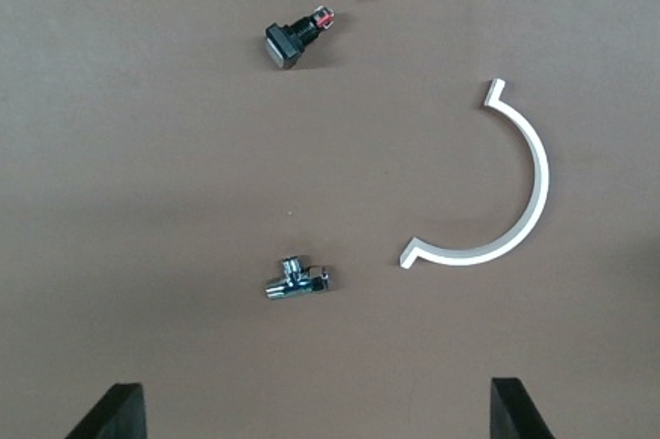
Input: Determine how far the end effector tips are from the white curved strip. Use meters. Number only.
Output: 0.411
